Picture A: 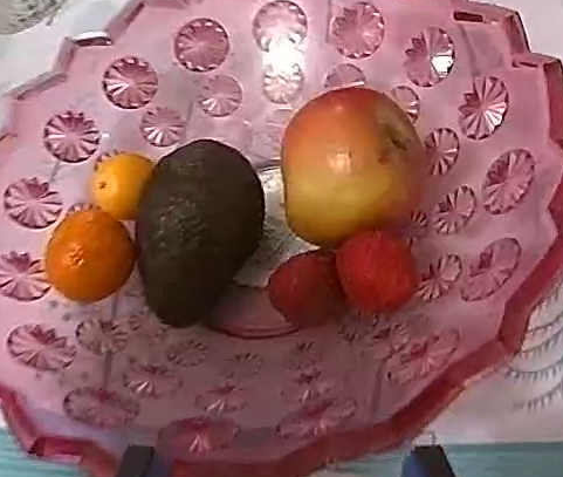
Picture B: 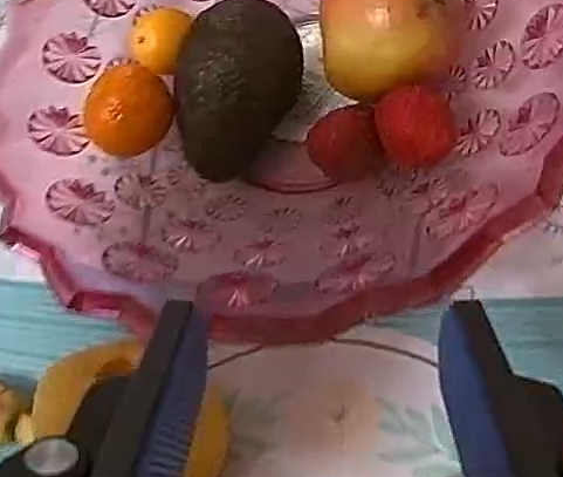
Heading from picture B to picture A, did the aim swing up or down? up
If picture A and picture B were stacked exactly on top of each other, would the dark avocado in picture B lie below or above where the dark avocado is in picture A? above
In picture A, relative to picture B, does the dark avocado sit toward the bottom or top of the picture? bottom
